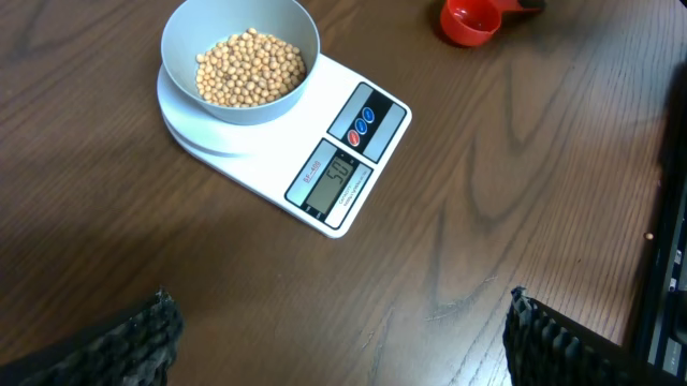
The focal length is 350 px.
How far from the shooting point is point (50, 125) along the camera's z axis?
0.32 meters

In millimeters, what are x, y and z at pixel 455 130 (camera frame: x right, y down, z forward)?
(114, -66, 364)

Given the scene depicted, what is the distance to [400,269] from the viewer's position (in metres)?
0.31

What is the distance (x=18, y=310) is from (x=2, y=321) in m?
0.01

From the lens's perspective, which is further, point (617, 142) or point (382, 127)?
point (617, 142)

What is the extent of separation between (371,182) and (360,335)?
5.18 inches

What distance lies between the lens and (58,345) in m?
0.06

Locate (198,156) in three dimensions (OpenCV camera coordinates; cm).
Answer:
(-13.0, -3.3, 30.5)

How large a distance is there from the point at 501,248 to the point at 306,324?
7.58 inches

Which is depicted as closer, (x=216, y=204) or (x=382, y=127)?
(x=216, y=204)

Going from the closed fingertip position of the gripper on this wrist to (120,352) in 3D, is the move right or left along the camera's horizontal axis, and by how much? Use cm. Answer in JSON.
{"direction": "left", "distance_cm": 4.8}

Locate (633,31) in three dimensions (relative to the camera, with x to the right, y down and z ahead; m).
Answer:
(0.367, -0.207, 0.441)

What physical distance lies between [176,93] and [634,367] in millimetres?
327

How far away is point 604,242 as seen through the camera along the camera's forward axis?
1.119ft

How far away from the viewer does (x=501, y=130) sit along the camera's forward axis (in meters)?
0.37

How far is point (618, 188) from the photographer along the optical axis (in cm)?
36.4

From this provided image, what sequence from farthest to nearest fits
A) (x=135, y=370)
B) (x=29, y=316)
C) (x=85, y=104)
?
(x=85, y=104) > (x=29, y=316) > (x=135, y=370)

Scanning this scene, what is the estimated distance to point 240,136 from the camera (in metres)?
0.30

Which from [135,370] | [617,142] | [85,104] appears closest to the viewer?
[135,370]

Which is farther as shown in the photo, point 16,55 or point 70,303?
point 16,55

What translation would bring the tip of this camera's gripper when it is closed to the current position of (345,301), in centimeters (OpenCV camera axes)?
(0.0, 5.9, 20.1)

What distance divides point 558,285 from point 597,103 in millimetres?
223

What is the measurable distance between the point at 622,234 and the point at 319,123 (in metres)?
0.32

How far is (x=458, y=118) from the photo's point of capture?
36.9 centimetres

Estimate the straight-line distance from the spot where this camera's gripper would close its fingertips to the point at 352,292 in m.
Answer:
0.21

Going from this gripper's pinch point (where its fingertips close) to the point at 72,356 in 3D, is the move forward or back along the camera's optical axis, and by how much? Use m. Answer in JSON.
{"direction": "back", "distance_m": 0.033}

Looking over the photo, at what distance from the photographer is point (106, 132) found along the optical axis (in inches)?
12.66
